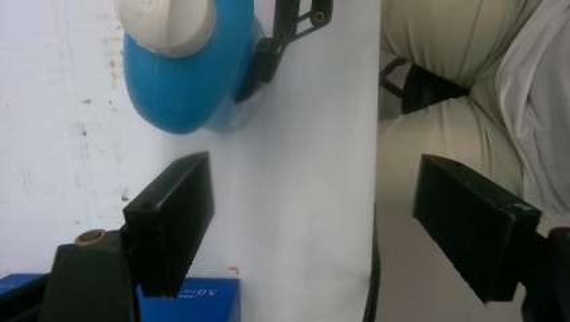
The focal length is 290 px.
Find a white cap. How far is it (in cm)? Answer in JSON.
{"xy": [168, 24], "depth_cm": 10.0}
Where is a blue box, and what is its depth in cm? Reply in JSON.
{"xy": [206, 302], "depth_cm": 27.1}
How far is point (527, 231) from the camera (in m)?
0.067
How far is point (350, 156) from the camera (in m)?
0.293
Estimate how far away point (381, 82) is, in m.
0.782
